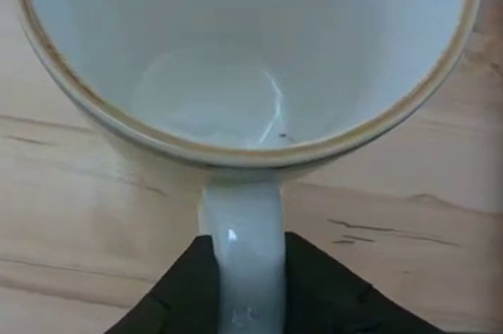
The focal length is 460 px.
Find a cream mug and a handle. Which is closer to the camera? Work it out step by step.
Cream mug: at (246, 38), depth ≈ 14.0 cm
Handle: at (240, 205), depth ≈ 9.2 cm
Depths: 9.2 < 14.0
Closer: handle
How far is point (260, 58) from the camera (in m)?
0.143
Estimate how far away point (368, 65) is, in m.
0.115
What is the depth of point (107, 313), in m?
0.189
